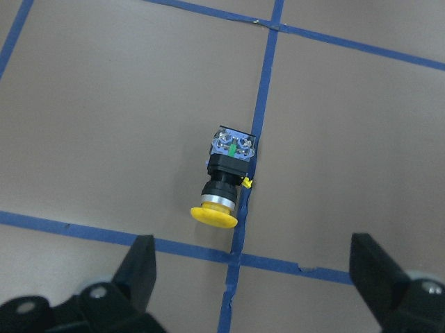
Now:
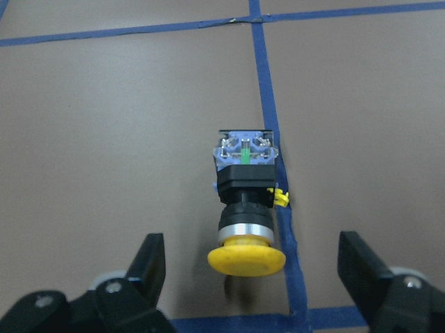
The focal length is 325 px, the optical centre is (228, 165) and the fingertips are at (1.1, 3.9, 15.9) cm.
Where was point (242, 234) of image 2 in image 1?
[215, 202]
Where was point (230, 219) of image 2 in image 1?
[211, 190]
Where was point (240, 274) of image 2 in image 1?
[207, 223]
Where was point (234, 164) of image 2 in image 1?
[223, 154]
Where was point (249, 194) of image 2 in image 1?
[227, 176]
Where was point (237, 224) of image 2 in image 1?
[214, 195]
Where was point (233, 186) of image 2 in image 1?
[218, 169]
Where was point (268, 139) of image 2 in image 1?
[250, 141]
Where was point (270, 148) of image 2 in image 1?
[249, 149]
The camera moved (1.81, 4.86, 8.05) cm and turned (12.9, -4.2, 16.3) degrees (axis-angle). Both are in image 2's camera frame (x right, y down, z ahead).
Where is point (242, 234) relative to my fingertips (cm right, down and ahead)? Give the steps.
Match in image 1: (215, 202)
Lens distortion: small
Corrected for the turn = (215, 202) rotated by (-12.9, 4.2, -16.3) degrees = (261, 277)
Disparity in y = 277 - 234 = 43 px
Pixels from centre = 277 - 165 = 112 px
Depth = (focal length * move down - pixels from centre * move ahead) / disparity = (325 * 4.86 - 112 * 8.05) / 43 = (1579.5 - 901.6) / 43 = 677.9 / 43 = 15.8 cm
Right of the camera = (x - centre x) * depth / focal length = (242 - 228) * 15.8 / 325 = 0.7 cm
Down from the camera = (y - centre y) * depth / focal length = (234 - 165) * 15.8 / 325 = 3.4 cm
From the fingertips = (right, down, depth) - fingertips = (0.7, 3.4, 15.8) - (1.1, 3.9, 15.9) = (-0.4, -0.5, -0.1) cm
Between the fingers? yes
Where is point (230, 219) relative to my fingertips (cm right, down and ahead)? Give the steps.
Match in image 1: (211, 190)
Lens distortion: small
Corrected for the turn = (211, 190) rotated by (-12.9, 4.2, -16.3) degrees = (253, 266)
Disparity in y = 266 - 219 = 47 px
Pixels from centre = 266 - 165 = 101 px
Depth = (focal length * move down - pixels from centre * move ahead) / disparity = (325 * 4.86 - 101 * 8.05) / 47 = (1579.5 - 813.05) / 47 = 766.45 / 47 = 16.3 cm
Right of the camera = (x - centre x) * depth / focal length = (230 - 228) * 16.3 / 325 = 0.1 cm
Down from the camera = (y - centre y) * depth / focal length = (219 - 165) * 16.3 / 325 = 2.7 cm
From the fingertips = (right, down, depth) - fingertips = (0.1, 2.7, 16.3) - (1.1, 3.9, 15.9) = (-1.0, -1.2, 0.4) cm
Between the fingers? maybe
